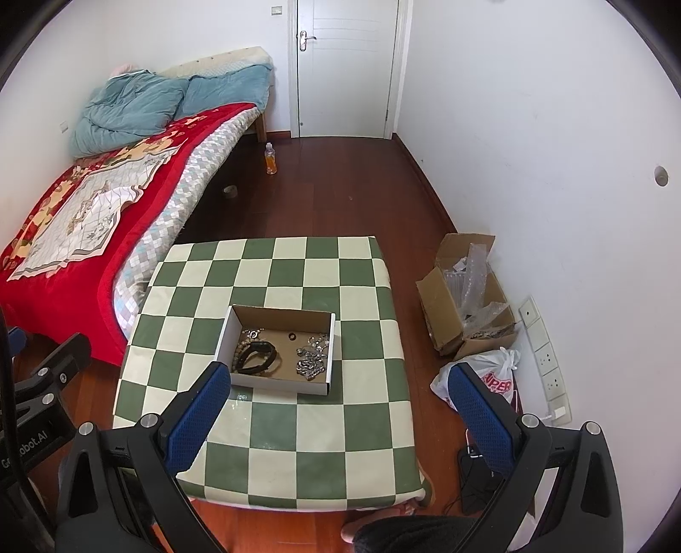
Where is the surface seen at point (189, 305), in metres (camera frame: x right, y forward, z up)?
(-0.322, 0.499, -0.035)

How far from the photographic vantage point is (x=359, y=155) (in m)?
1.903

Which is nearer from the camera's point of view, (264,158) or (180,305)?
(180,305)

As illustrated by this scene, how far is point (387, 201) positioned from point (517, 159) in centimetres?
88.7

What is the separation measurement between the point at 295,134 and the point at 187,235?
1465 millimetres

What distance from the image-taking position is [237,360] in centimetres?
42.2

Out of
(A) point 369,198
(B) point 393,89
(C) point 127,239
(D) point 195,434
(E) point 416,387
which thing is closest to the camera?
(D) point 195,434

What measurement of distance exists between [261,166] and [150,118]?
3.198 feet

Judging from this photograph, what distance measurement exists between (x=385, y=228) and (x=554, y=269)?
90.2 cm

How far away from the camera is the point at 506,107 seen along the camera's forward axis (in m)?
0.670

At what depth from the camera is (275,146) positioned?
1991 millimetres

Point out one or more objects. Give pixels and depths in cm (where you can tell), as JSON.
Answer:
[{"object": "white plastic bag", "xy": [490, 374], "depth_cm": 66.7}, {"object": "green-and-cream checkered table", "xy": [298, 430], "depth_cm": 37.1}, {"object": "shallow white cardboard box", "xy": [324, 387], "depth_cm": 36.9}, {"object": "red blanket", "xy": [85, 291]}, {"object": "bottle", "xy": [270, 158], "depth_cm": 158.5}, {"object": "black band bracelet", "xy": [256, 355]}]

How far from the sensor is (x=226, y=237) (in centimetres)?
127.7

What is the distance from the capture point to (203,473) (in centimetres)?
30.5

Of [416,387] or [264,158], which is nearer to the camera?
[416,387]

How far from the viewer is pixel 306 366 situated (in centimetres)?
43.5

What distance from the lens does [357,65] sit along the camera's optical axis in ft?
5.166

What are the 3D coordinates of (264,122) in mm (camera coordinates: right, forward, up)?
(-664, 1924, 1478)
